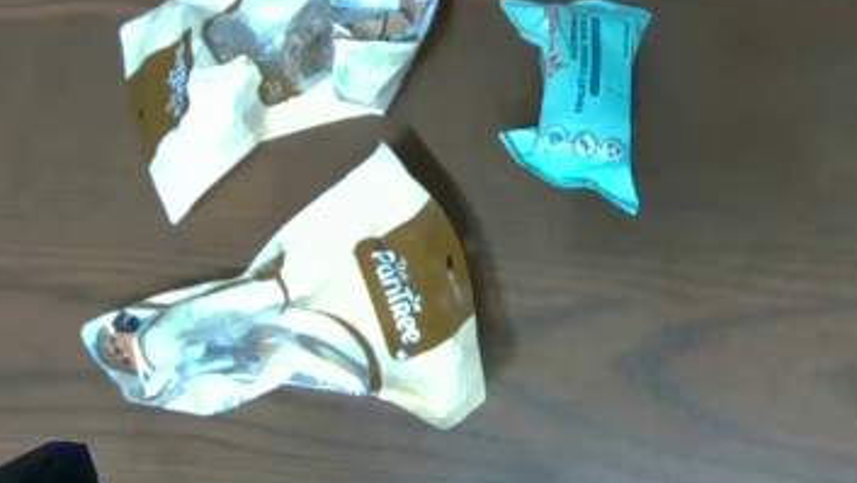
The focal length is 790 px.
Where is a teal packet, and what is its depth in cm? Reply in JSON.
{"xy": [576, 149], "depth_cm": 40.4}
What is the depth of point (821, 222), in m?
0.415
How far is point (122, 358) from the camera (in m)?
0.438
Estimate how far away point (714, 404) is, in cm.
40.3
